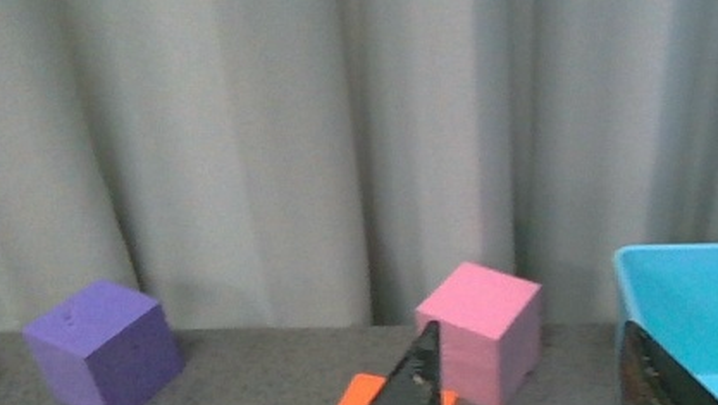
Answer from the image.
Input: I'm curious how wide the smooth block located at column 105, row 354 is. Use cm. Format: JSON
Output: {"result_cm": 8.7}
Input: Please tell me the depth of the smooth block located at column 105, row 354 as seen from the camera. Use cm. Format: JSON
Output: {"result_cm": 41.6}
